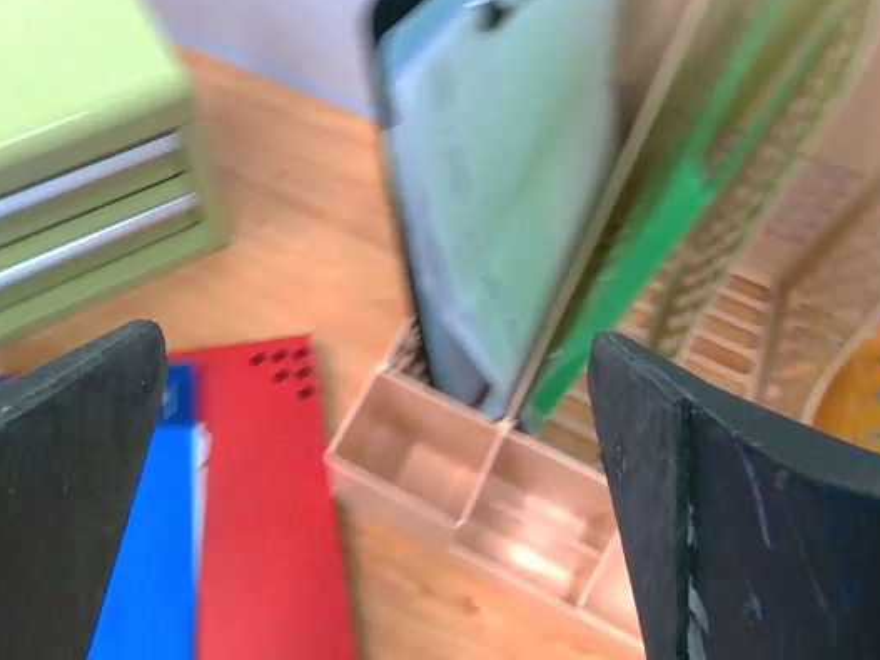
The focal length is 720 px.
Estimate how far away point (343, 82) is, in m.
0.66
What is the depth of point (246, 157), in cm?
63.5
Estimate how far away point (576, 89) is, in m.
0.41
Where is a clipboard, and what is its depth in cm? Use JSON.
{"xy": [490, 29], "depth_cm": 31.4}
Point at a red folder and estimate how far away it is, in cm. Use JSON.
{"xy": [274, 597], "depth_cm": 42.4}
